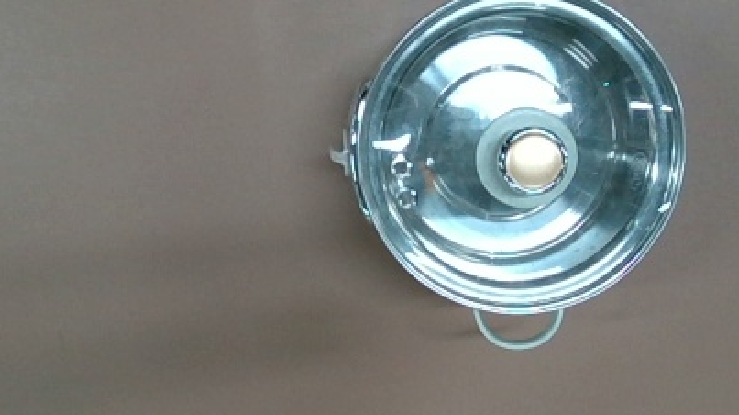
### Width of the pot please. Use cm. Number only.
26.2

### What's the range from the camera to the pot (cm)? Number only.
51.2

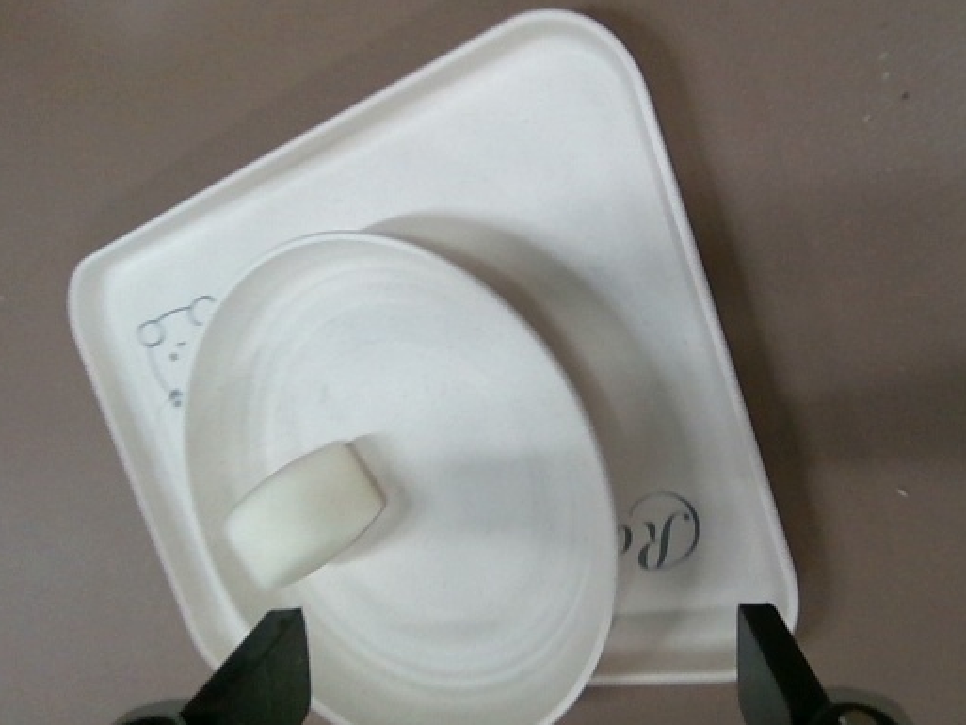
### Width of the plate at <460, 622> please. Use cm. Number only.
19.0

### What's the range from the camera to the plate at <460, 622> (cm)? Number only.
29.5

